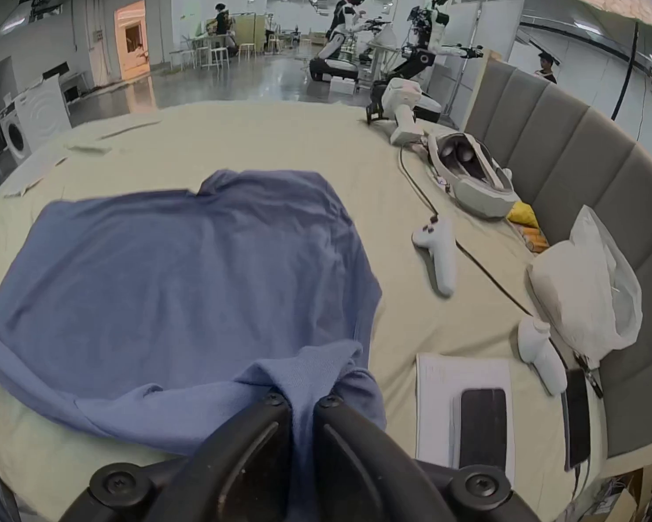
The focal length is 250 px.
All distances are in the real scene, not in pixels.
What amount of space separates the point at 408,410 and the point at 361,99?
10.465 feet

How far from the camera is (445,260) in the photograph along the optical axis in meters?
0.327

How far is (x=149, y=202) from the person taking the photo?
0.345m

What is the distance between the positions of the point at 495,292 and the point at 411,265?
15.2 centimetres

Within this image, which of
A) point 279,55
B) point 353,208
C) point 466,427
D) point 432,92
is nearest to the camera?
point 466,427

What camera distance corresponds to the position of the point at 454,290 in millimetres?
329

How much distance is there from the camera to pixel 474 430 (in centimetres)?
19.7

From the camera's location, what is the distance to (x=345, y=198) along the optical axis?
42.0cm

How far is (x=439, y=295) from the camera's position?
320 mm

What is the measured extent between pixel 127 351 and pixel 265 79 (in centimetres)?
388.4

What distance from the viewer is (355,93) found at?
109.95 inches

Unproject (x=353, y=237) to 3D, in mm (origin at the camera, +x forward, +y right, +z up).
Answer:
(342, 38, 32)

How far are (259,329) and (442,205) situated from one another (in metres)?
0.408

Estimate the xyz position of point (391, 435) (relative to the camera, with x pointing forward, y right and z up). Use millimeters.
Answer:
(201, 67, -168)

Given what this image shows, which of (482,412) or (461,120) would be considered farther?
(461,120)

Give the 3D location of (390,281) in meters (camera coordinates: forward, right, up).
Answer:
(0.323, 0.086, -0.026)

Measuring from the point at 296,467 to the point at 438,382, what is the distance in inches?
8.70

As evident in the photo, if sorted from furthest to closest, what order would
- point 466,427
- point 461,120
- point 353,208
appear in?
point 461,120 → point 353,208 → point 466,427

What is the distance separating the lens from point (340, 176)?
462 mm

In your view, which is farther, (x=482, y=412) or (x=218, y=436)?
(x=482, y=412)

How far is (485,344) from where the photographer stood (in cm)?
28.0

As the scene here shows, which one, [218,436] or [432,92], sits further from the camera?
[432,92]

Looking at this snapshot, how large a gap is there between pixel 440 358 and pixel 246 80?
400.8 centimetres
